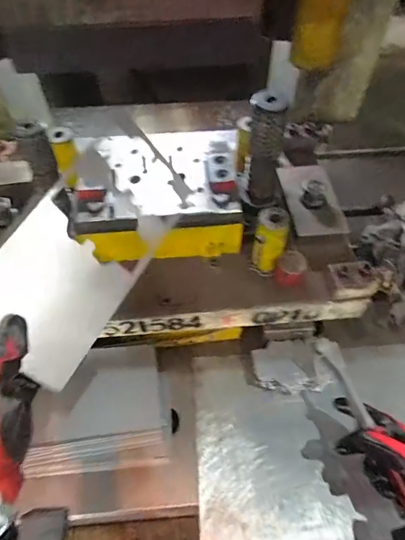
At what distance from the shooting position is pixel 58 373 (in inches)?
14.14

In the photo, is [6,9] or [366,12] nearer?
[6,9]

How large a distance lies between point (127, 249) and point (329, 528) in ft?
1.50

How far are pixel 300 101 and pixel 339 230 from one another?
0.50 metres

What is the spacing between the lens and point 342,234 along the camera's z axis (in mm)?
605

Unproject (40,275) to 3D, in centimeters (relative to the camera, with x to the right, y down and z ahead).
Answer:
(-14.5, 0.5, 35.1)

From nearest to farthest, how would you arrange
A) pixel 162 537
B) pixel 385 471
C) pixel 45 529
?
pixel 45 529 < pixel 385 471 < pixel 162 537

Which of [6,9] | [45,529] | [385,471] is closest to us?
[45,529]

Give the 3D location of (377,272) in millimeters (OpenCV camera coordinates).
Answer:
(239, 4, 534)

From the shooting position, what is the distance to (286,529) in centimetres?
50.7

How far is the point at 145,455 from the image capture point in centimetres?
54.8

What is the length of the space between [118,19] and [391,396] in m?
0.64

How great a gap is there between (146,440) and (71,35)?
19.25 inches

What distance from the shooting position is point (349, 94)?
37.60 inches

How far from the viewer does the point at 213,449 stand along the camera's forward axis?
55.6cm

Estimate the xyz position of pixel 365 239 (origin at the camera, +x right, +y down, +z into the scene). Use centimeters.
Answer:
(31.8, -6.0, 76.4)

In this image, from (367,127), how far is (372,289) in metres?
0.79

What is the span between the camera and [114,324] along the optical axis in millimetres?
541

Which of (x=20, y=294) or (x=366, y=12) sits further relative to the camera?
(x=366, y=12)

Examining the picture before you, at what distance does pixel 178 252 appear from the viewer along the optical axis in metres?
0.57

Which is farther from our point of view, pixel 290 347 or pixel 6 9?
pixel 290 347

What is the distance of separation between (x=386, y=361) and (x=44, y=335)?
550mm

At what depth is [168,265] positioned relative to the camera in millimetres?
570
